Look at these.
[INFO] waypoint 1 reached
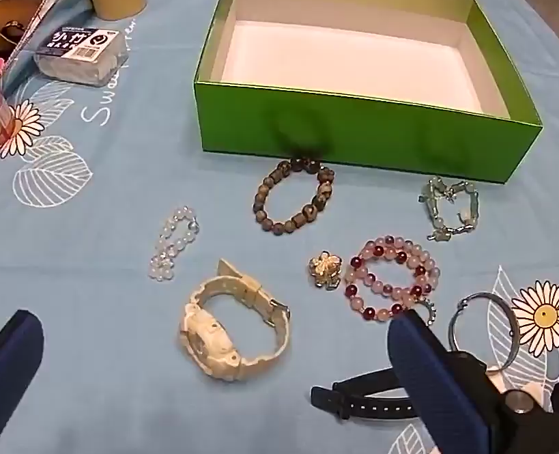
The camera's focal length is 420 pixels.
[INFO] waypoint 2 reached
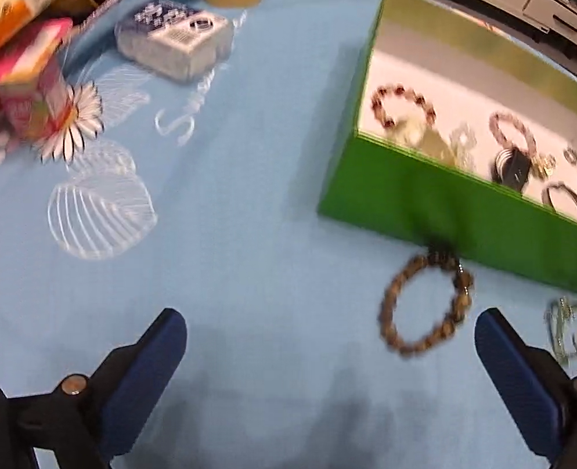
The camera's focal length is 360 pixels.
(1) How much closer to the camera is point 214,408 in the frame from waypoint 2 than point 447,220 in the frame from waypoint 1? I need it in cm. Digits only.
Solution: 16.5
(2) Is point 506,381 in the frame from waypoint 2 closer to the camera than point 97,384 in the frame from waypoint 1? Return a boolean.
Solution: True
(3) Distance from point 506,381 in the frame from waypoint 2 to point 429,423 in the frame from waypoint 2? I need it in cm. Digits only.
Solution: 10.7
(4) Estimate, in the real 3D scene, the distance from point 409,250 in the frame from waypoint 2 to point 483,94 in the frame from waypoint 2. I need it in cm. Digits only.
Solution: 21.7
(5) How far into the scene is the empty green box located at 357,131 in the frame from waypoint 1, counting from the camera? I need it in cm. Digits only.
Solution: 30.8
